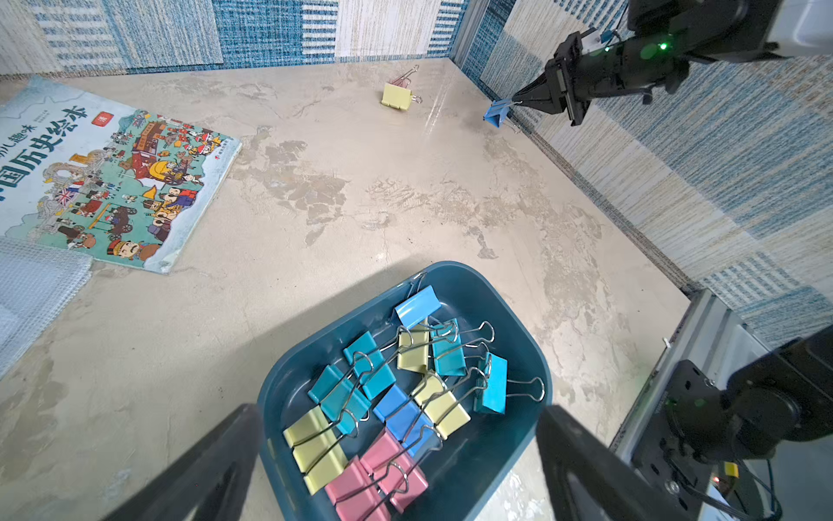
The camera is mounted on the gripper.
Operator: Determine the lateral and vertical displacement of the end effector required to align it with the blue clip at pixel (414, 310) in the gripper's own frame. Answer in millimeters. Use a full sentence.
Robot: Aligning the claw with the blue clip at pixel (414, 310) in the end effector's frame takes 12 millimeters to the right and 99 millimeters down.
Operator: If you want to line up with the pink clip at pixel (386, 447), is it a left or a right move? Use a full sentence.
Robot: From the hand's current position, the pink clip at pixel (386, 447) is to the left.
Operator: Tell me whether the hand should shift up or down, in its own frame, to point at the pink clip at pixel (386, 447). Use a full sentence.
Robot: In the gripper's frame, pointing straight at the pink clip at pixel (386, 447) requires the gripper to move down.
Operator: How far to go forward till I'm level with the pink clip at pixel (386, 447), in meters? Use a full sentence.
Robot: To be level with the pink clip at pixel (386, 447), the gripper must still advance 0.09 meters.
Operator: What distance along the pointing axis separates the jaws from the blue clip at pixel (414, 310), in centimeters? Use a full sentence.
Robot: To be level with the blue clip at pixel (414, 310), the gripper must still advance 18 centimeters.
